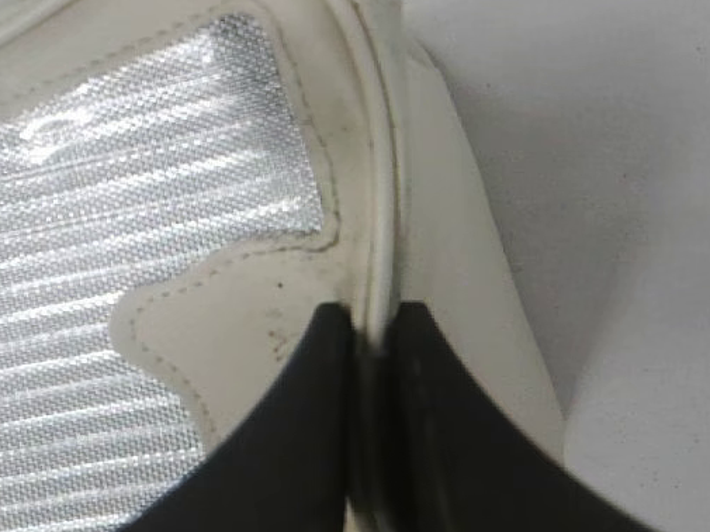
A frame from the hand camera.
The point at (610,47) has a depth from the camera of 8.7 inches.
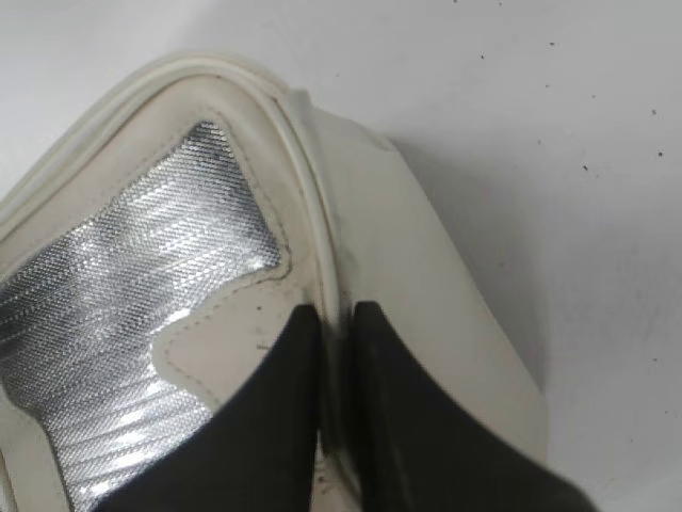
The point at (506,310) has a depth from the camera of 9.6 inches.
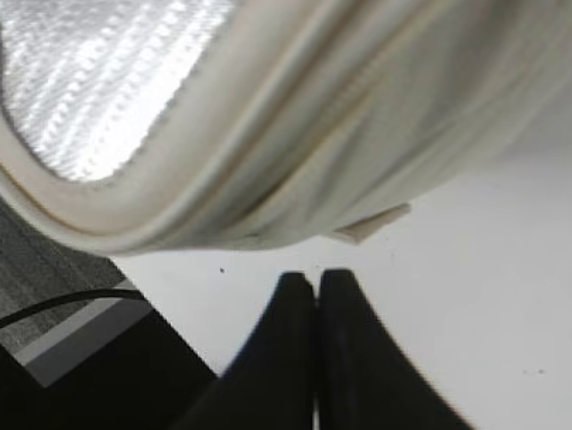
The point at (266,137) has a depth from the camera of 4.3 inches.
